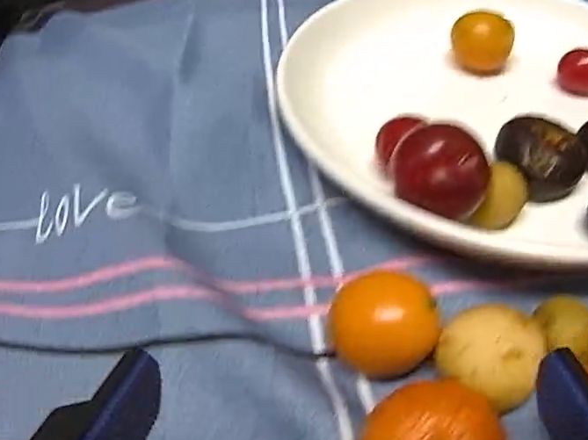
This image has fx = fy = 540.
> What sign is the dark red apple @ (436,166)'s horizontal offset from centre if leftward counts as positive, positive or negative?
Negative.
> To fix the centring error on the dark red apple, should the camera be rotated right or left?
Right.
